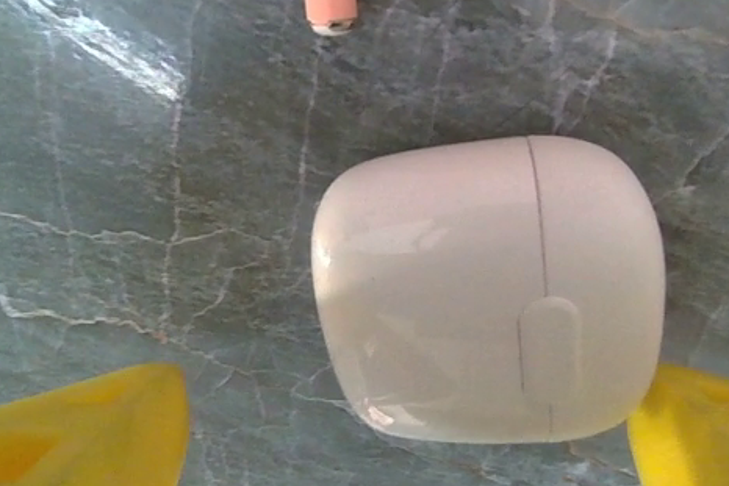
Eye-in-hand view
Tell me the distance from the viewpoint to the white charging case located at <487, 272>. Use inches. Around 2.9 in.
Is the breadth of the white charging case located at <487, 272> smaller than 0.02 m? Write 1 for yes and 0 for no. 0
